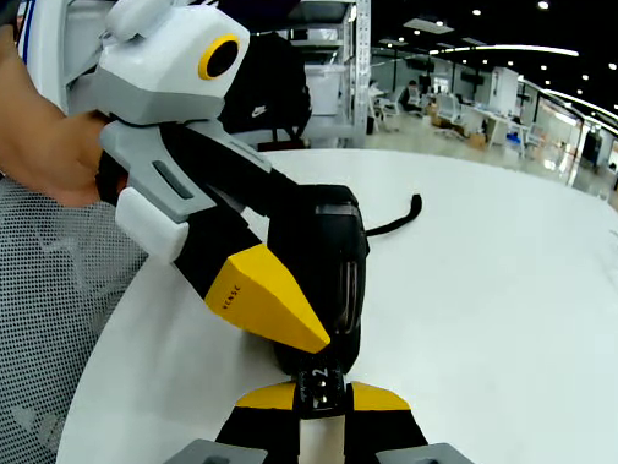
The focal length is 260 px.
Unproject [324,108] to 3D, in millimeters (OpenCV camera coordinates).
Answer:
(63, -550, 1059)

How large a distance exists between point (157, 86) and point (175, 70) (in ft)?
0.035

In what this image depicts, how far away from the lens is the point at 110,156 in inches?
3.37

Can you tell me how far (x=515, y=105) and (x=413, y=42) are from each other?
2487mm

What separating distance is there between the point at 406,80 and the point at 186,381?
5.829m

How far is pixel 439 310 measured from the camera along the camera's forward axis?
16.4 centimetres

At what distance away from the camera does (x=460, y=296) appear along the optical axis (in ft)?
0.565

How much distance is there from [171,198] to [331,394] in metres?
0.106

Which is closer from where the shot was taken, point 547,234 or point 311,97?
point 547,234

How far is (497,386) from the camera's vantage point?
10.8cm

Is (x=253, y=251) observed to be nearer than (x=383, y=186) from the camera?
Yes

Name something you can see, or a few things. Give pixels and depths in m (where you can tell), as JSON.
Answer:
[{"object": "case", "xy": [324, 255], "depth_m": 0.110}, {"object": "small metal blade hook", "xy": [322, 389], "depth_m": 0.100}, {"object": "grey mesh chair", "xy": [3, 345]}]

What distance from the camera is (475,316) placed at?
15.6 centimetres

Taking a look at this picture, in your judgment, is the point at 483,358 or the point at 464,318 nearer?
the point at 483,358

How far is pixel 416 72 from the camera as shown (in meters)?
4.394

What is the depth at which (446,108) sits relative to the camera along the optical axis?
12.634 feet

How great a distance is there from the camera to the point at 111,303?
0.626 feet

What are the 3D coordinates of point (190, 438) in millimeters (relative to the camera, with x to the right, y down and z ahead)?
(-67, 108, 95)
